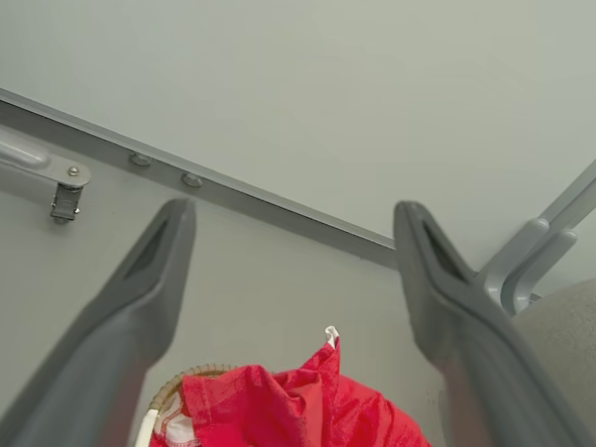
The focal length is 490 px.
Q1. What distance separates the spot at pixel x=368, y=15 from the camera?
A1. ~66.5 cm

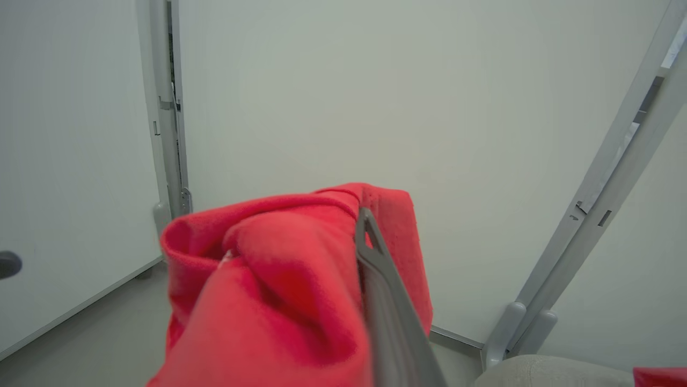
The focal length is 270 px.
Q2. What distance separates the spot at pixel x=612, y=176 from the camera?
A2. ~47.3 cm

